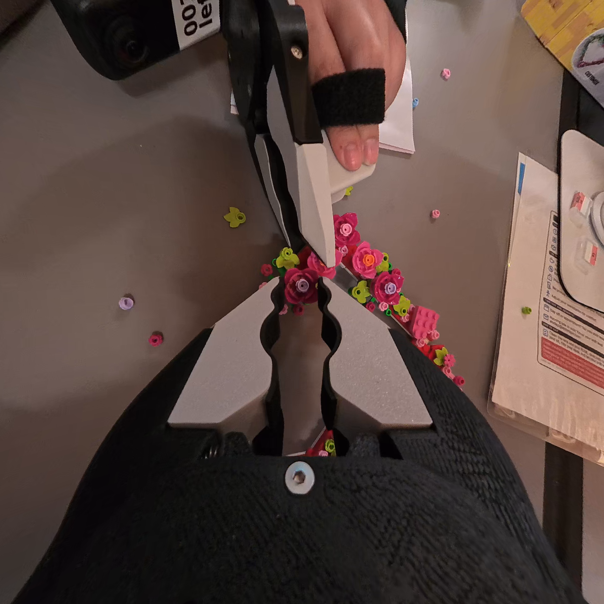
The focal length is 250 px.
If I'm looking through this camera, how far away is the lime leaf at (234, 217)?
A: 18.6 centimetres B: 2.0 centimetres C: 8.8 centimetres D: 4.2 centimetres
A: 18.6 centimetres
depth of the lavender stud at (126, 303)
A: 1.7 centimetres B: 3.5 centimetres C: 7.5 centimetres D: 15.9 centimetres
D: 15.9 centimetres
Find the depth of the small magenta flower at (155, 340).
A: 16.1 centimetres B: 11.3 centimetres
A: 16.1 centimetres
